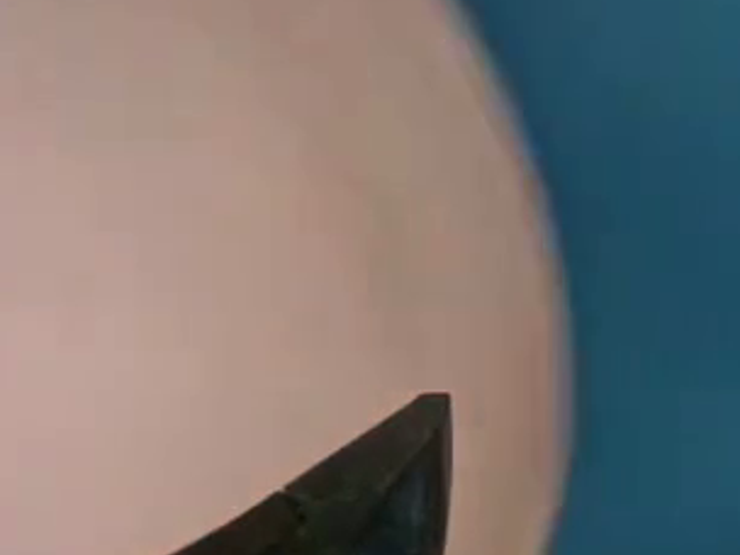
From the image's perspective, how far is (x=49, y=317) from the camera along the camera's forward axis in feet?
0.531

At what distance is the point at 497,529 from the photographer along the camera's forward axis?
0.461 feet

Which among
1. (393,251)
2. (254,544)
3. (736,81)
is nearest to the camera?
(254,544)

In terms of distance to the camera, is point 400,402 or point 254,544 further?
point 400,402

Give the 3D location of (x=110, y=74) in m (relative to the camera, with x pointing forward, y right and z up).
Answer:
(0.142, -0.042, 0.034)

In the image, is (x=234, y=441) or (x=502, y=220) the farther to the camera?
(x=234, y=441)

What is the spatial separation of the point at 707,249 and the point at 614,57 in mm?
33

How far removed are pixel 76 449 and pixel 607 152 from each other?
12.0 cm

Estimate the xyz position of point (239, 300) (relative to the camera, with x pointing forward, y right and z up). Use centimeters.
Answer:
(14.6, -2.2, -0.4)

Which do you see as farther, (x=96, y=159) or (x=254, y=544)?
(x=96, y=159)

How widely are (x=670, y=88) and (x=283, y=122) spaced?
0.202 feet

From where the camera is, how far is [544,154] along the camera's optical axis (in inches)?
4.76

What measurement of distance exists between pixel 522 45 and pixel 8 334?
0.113 meters

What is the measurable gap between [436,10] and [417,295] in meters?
0.045

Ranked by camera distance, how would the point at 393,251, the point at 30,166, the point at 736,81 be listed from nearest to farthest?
the point at 736,81, the point at 393,251, the point at 30,166

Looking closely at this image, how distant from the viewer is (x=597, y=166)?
119mm

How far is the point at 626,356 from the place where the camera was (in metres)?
0.126

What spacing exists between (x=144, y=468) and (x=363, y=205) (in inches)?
2.87

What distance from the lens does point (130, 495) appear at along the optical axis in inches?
6.63

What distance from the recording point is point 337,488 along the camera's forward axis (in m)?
0.078

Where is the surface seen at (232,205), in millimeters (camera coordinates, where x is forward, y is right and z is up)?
(141, -22, 12)

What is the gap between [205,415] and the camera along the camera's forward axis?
0.513 ft

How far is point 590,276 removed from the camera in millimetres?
124
